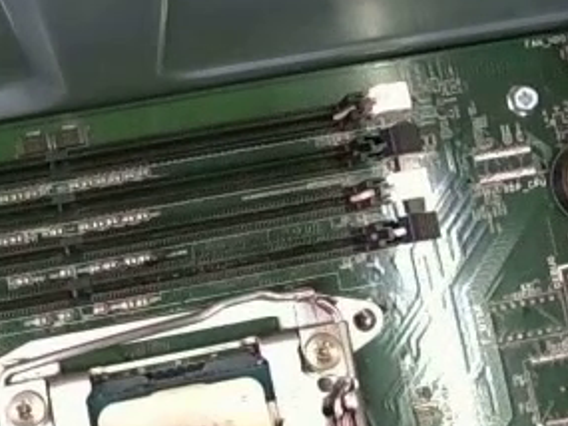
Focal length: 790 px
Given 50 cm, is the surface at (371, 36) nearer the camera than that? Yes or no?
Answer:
Yes.
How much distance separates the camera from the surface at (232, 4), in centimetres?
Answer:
Roughly 14.7 cm from the viewpoint.
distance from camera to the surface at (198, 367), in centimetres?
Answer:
It's 18.3 cm away.
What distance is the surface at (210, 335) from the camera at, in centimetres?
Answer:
It's 18.7 cm away.
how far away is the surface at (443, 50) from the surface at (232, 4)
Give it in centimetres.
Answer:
I get 7.9 cm.
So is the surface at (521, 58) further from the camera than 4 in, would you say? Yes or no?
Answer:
Yes.
